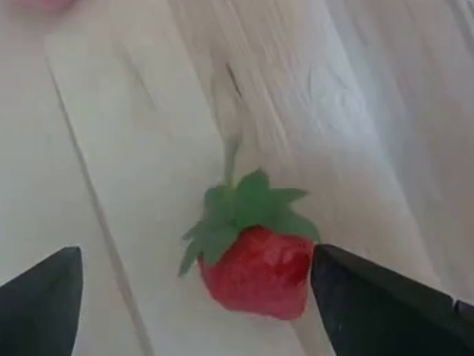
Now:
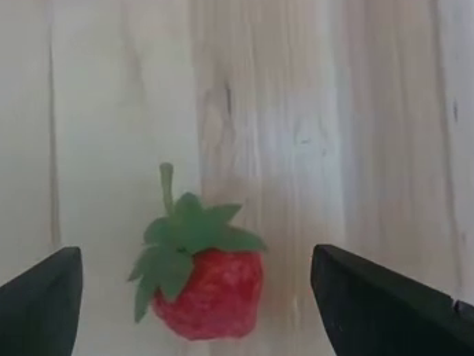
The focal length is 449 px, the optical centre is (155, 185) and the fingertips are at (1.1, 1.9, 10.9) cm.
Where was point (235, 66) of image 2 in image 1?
[230, 45]
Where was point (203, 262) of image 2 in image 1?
[249, 238]
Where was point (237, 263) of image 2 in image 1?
[282, 244]
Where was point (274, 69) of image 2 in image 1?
[268, 35]
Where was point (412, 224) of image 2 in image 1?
[461, 136]
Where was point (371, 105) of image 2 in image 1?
[378, 33]
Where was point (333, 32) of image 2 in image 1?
out of view
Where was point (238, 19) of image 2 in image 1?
[219, 0]
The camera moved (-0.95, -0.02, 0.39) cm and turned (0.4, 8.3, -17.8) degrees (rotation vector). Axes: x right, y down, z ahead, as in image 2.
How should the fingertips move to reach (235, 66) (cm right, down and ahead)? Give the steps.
Match in image 1: (230, 45)
Lens distortion: small
With the camera's turn undone = (230, 45) rotated by (-0.4, -8.3, 17.8) degrees = (203, 70)
Disparity in x = 203 − 235 = -32 px
Pixels from centre = 203 − 155 = 48 px
Depth = (focal length × move right − pixels from centre × move ahead) / disparity = (449 × (-0.95) − 48 × 0.39) / (-32) = (-426.55 − 18.72) / (-32) = -445.27 / (-32) = 13.9 cm
Right of the camera = (x − centre x) × depth / focal length = (235 − 155) × 13.9 / 449 = 2.5 cm
Down from the camera = (y − centre y) × depth / focal length = (66 − 185) × 13.9 / 449 = -3.7 cm
From the fingertips = (right, down, depth) − fingertips = (2.5, -3.7, 13.9) − (1.1, 1.9, 10.9) = (1.4, -5.6, 3.0) cm
Would the fingertips close on that exact spot? no
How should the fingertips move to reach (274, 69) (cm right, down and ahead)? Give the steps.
Match in image 1: (268, 35)
Lens distortion: small
With the camera's turn undone = (268, 35) rotated by (-0.4, -8.3, 17.8) degrees = (240, 74)
Disparity in x = 240 − 274 = -34 px
Pixels from centre = 240 − 155 = 85 px
Depth = (focal length × move right − pixels from centre × move ahead) / disparity = (449 × (-0.95) − 85 × 0.39) / (-34) = (-426.55 − 33.15) / (-34) = -459.7 / (-34) = 13.5 cm
Right of the camera = (x − centre x) × depth / focal length = (274 − 155) × 13.5 / 449 = 3.6 cm
Down from the camera = (y − centre y) × depth / focal length = (69 − 185) × 13.5 / 449 = -3.5 cm
From the fingertips = (right, down, depth) − fingertips = (3.6, -3.5, 13.5) − (1.1, 1.9, 10.9) = (2.5, -5.4, 2.6) cm
Would the fingertips close on that exact spot? no
